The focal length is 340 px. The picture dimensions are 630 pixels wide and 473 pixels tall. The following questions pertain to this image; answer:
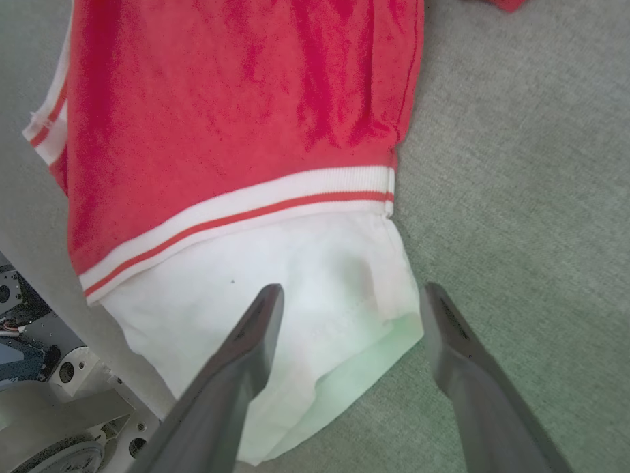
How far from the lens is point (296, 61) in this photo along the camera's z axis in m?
0.154

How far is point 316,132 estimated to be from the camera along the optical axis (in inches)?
6.10

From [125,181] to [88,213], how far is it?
0.096ft

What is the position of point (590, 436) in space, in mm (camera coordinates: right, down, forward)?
(123, 90, 137)

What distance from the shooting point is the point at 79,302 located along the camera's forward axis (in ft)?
0.717

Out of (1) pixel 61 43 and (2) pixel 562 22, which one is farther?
(1) pixel 61 43

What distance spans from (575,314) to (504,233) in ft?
0.157

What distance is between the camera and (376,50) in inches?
5.61

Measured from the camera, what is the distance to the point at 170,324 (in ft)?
0.608

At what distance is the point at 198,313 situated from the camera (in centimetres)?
17.9

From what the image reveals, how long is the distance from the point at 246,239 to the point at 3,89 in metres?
0.242

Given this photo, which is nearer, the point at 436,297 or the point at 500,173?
the point at 436,297

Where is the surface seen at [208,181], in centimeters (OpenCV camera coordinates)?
(-5.4, -2.8, 17.5)

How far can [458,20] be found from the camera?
0.145 m

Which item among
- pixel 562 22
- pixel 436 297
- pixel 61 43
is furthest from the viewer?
pixel 61 43

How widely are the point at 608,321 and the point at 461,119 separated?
11.1 centimetres

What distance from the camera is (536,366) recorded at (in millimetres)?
143

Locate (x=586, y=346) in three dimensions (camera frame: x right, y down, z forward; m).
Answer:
(0.121, 0.049, 0.138)

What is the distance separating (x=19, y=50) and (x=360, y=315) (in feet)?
1.009

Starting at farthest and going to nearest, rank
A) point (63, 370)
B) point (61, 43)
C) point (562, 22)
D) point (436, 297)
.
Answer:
point (63, 370) → point (61, 43) → point (562, 22) → point (436, 297)

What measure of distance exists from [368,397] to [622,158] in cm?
16.0

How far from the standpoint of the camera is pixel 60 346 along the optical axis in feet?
1.371

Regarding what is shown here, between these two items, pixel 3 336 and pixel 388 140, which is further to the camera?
pixel 3 336
